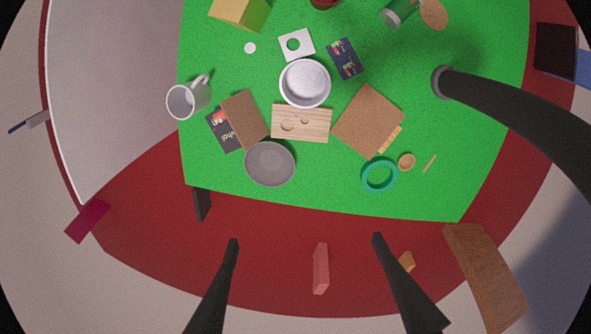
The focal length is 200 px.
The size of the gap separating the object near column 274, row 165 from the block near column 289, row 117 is 1 cm.
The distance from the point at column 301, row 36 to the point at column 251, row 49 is 11 cm.
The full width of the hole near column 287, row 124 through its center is 3 cm.
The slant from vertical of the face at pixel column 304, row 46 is 90 degrees.
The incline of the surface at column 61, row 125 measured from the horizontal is 90 degrees.
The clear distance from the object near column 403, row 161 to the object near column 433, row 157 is 5 cm.
